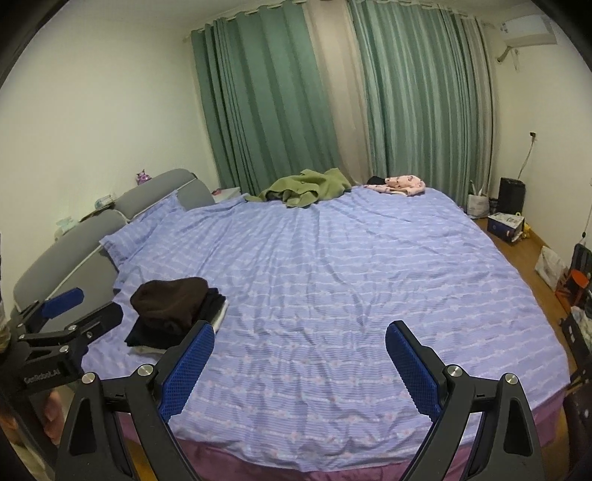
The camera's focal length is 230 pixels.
Looking at this photo, what's the depth of the surface at (465, 176)?
(a) 16.1 ft
(b) 6.8 ft
(c) 10.4 ft
b
Give the depth of the surface at (238, 227) relative to the camera.
(a) 2.8 ft
(b) 6.7 ft
(c) 4.4 ft
c
How far back from the lens is the surface at (362, 183)?
(a) 7.8 ft
(b) 13.4 ft
a
